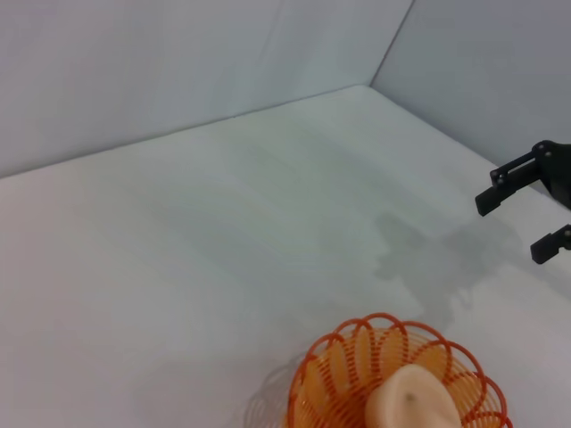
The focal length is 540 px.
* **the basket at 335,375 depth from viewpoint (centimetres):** 37
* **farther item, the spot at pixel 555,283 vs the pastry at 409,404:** spot at pixel 555,283
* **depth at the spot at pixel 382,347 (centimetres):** 40
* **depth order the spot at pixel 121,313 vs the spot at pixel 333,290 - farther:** spot at pixel 333,290
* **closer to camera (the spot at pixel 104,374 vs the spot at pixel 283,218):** spot at pixel 104,374
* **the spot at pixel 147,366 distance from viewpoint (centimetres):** 35
